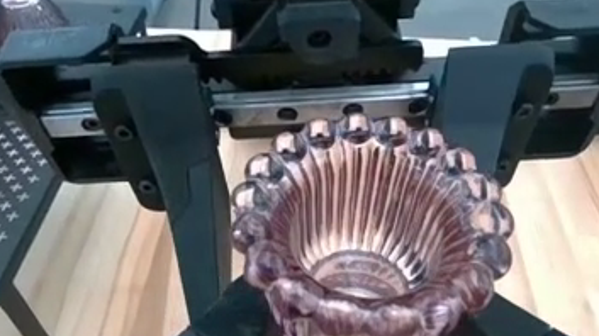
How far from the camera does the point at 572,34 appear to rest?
14.2cm

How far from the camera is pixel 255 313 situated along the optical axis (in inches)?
3.11

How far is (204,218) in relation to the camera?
0.421ft

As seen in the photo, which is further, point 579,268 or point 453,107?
point 579,268

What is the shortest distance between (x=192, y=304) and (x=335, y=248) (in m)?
0.051

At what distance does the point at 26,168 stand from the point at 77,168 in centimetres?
21.1

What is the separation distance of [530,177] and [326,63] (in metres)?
0.468

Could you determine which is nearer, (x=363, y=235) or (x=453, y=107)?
(x=363, y=235)

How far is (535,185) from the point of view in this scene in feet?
1.807

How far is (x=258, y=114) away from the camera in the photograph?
0.162 m

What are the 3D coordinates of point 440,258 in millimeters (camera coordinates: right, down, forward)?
(19, 12, 74)

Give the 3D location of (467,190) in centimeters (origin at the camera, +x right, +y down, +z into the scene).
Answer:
(2.3, 0.3, 7.5)

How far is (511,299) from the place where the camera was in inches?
17.69

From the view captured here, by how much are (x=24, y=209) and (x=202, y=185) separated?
0.816 ft

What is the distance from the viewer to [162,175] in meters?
0.134

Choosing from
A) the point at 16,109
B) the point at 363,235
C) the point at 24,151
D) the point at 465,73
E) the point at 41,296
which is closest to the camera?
the point at 363,235

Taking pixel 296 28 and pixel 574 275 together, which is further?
pixel 574 275

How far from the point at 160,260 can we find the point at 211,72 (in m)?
0.353

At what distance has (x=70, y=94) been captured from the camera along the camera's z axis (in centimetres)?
15.5

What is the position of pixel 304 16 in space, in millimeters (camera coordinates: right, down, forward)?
(1, -39, 143)

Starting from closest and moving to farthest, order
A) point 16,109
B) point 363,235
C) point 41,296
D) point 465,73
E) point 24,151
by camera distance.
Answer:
1. point 363,235
2. point 465,73
3. point 16,109
4. point 24,151
5. point 41,296

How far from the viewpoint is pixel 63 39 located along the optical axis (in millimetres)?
149
